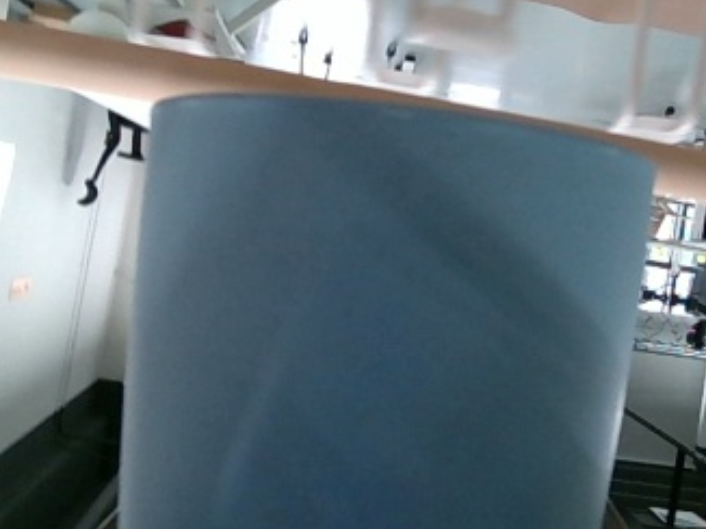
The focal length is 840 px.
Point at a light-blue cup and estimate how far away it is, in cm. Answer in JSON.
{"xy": [377, 376], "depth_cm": 9.2}
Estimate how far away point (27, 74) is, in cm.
19.7
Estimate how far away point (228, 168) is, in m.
0.09
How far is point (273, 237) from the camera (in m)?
0.09
